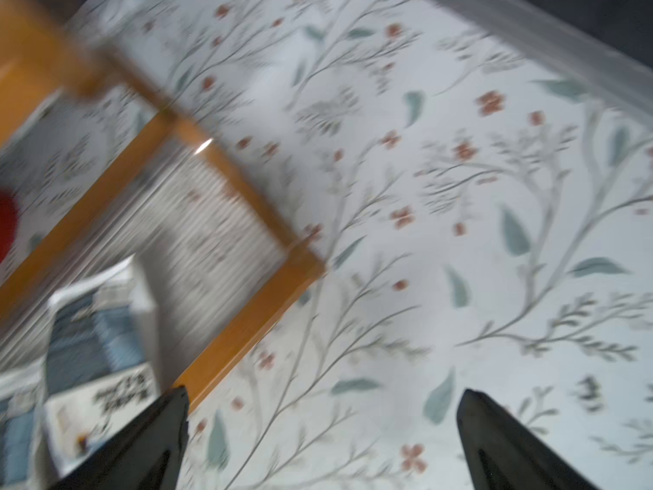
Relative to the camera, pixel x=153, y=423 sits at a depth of 7.8 cm.
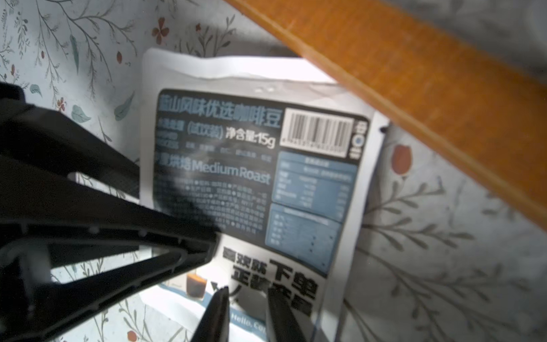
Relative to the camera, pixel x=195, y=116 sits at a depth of 9.2 cm.
